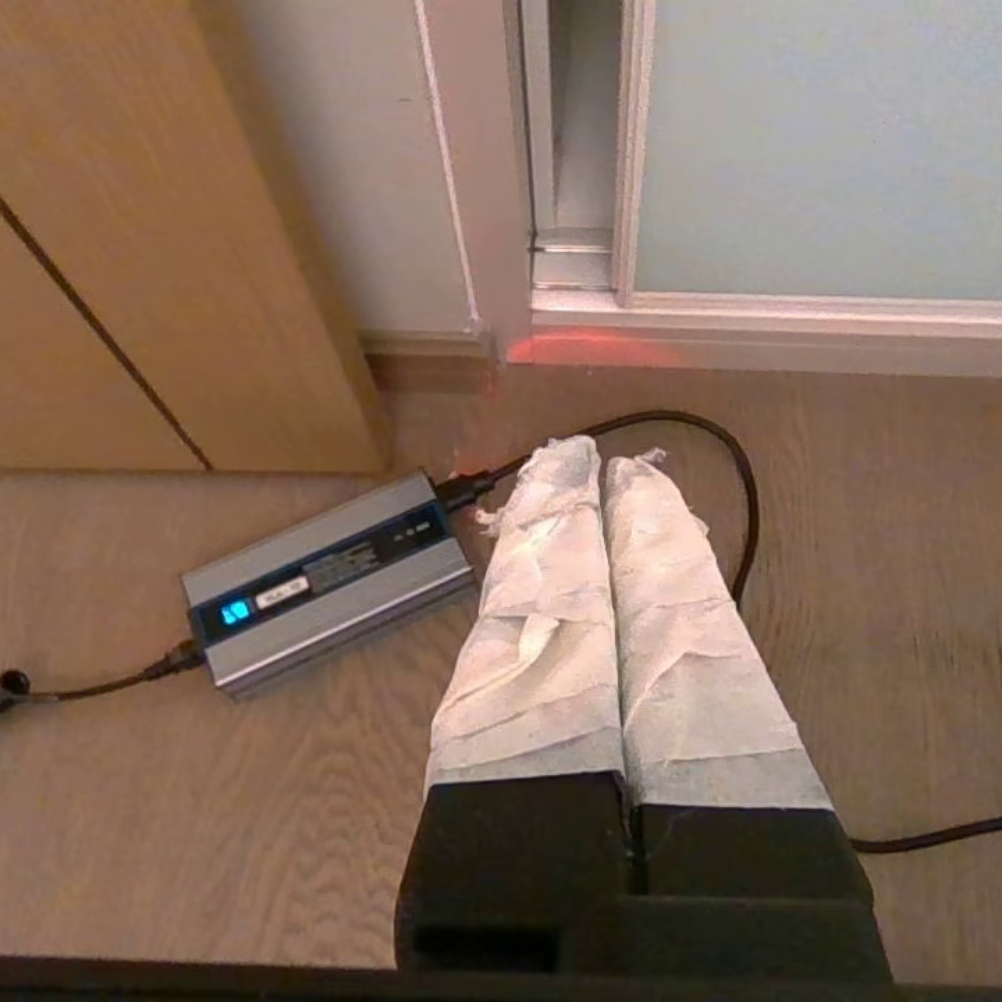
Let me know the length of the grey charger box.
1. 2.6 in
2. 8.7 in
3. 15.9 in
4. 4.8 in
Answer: 2
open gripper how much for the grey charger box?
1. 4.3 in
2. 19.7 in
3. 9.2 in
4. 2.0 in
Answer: 1
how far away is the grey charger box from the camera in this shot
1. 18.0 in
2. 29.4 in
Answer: 2
